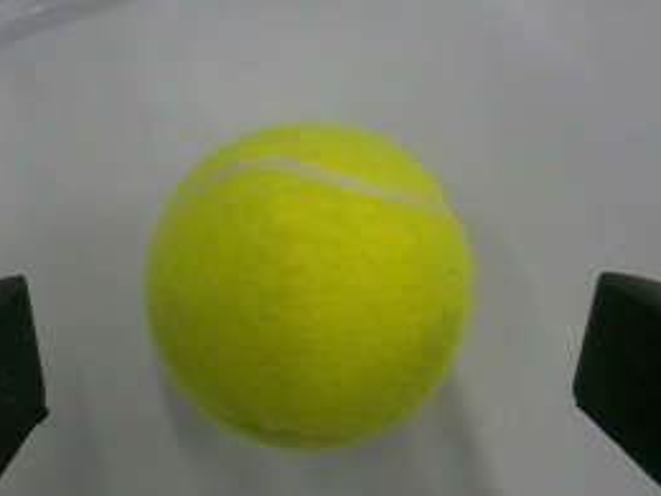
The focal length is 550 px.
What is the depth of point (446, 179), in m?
0.153
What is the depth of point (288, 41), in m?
0.159
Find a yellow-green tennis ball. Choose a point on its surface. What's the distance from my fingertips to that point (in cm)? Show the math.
Where the fingertips would meet: pixel (312, 337), depth ≈ 11.2 cm
Yellow-green tennis ball: pixel (308, 278), depth ≈ 8.7 cm
Ahead = object depth − fingertip depth = 8.7 − 11.2 = -2.5 cm
Right of the fingertips ≈ -0.2 cm
Down from the fingertips ≈ -1.1 cm
Straight-line distance = √(ahead² + right² + down²) = √((-2.5)² + (-0.2)² + (-1.1)²) = 2.7 cm
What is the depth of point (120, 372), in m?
0.150
